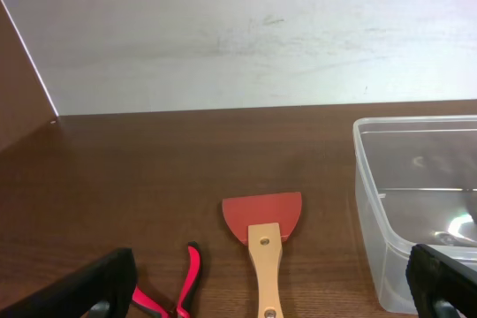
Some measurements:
### Were the photo reflected across its vertical midline, where would the container at (428, 203) end up, left or right?
Options: right | left
left

### Which image direction, left or right, takes a centred tool away from the container at (428, 203)?
Options: right | left
left

### Is the pliers at (142, 300) less or more of a hazard to an arm working on the right side of the view than to one on the left?
Options: more | less
less

### Would the left arm have the shorter reach to the pliers at (142, 300), if arms stood at the photo's left and right edges?
Options: yes | no
yes

